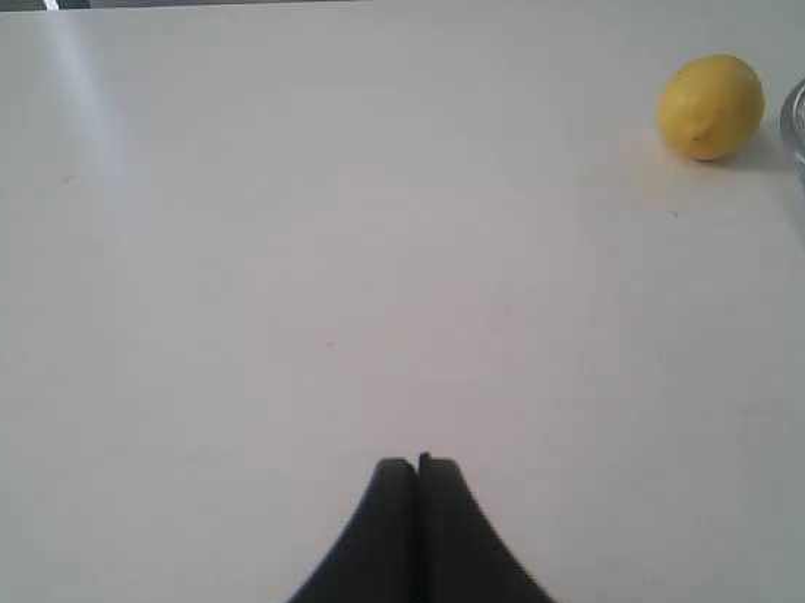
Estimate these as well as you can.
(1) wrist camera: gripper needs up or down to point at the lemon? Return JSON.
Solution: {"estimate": "up"}
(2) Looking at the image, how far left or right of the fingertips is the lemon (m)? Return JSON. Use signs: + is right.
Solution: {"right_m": 0.153}
